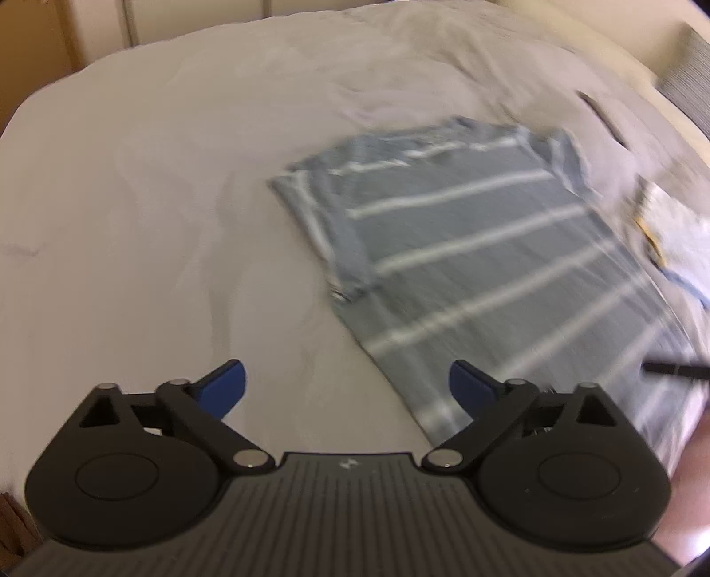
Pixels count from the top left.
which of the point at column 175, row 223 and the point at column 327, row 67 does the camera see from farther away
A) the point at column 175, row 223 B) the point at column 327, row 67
B)
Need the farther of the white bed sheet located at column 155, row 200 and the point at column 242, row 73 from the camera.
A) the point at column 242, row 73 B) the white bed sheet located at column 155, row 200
A)
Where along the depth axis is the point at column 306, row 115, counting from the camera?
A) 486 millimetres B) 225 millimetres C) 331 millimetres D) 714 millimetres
A)
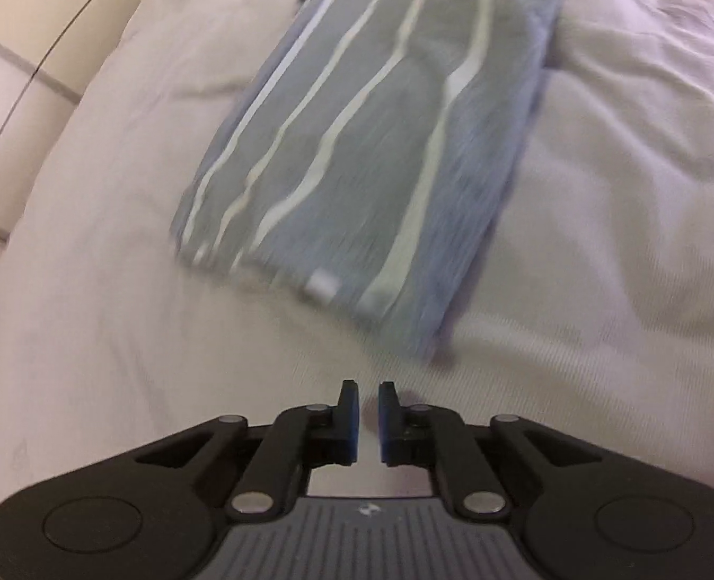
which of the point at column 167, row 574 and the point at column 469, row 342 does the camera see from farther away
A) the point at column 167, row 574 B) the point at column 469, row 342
B)
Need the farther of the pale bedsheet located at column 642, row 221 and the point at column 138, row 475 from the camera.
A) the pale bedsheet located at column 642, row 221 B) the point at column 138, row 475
A)
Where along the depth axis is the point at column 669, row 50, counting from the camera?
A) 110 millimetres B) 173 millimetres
B)
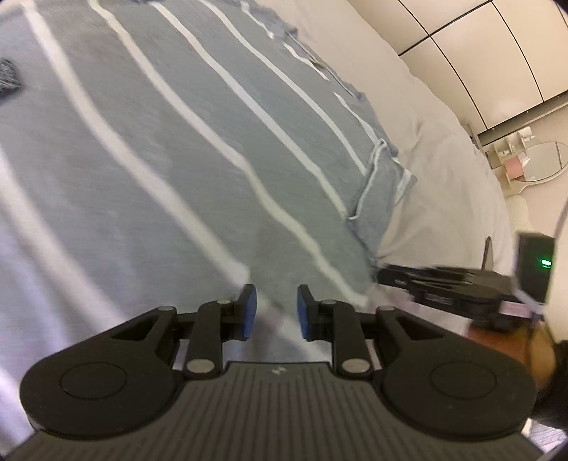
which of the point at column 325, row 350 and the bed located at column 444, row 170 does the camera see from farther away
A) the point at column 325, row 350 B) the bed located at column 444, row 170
B)
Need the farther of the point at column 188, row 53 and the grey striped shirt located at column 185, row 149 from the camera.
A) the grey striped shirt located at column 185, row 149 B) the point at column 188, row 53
B)
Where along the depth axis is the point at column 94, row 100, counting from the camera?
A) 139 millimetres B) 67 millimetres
A)
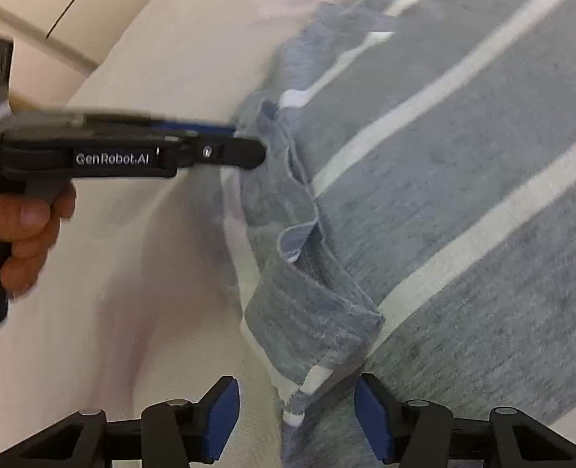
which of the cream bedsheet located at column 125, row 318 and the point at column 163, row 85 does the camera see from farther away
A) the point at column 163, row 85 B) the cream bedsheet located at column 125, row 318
A)
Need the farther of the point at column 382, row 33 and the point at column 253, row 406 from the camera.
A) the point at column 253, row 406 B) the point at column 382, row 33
B)
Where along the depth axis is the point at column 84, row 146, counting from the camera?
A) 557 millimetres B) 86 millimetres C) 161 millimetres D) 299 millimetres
C)
